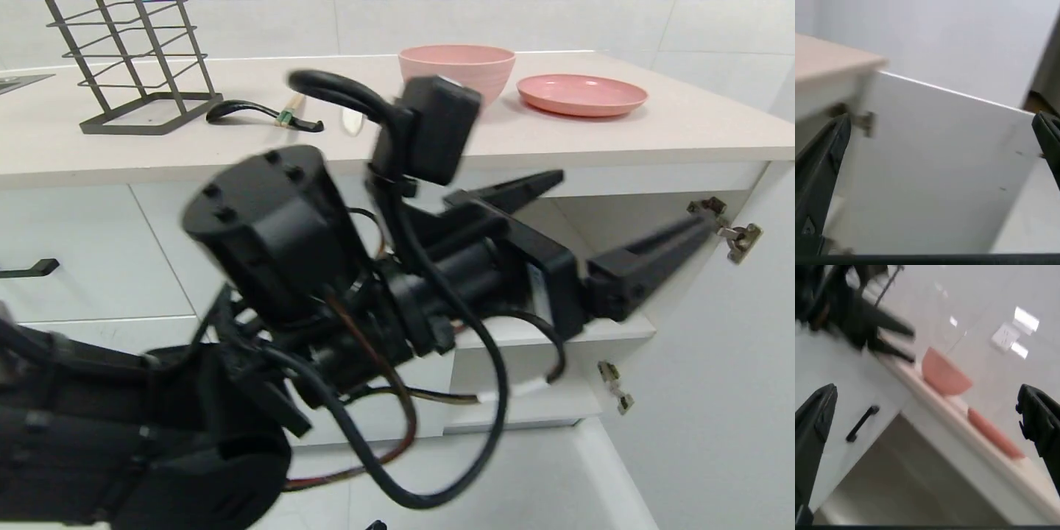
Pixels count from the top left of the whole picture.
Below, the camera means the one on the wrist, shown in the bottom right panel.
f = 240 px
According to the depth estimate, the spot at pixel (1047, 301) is 0.962 m from the camera.
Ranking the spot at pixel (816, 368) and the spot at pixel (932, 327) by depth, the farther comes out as the spot at pixel (932, 327).
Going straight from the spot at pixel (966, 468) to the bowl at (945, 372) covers 0.216 m.
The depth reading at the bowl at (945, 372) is 0.544 m.
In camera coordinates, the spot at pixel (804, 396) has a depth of 0.580 m.
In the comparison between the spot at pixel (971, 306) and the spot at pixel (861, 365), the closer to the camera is the spot at pixel (861, 365).
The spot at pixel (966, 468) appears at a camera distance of 0.435 m.
